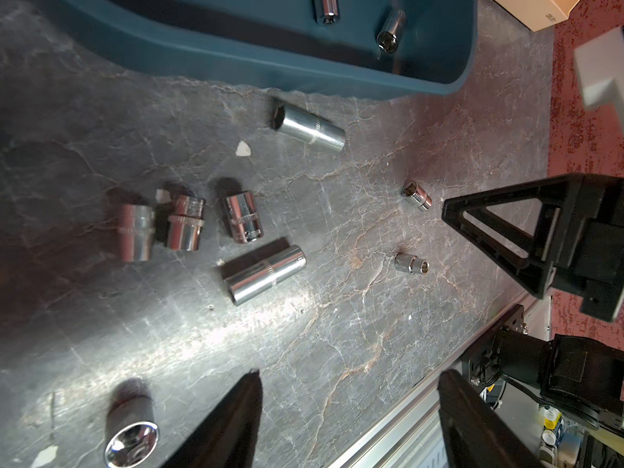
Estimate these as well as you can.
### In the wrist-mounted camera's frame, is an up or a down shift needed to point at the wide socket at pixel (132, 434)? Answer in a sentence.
Seen from the hand camera, aiming at the wide socket at pixel (132, 434) calls for a shift down.

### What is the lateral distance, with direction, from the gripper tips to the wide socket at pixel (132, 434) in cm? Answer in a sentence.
To line the gripper up with the wide socket at pixel (132, 434), it needs to move 9.8 cm left.

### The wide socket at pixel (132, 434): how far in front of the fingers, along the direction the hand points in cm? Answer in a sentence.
The wide socket at pixel (132, 434) lies ahead of the gripper tips, along the gripper axis, by 0.7 cm.

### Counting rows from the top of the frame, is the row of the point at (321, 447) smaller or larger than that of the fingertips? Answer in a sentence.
The row number is larger for the point at (321, 447).

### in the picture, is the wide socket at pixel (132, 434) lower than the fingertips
Yes.

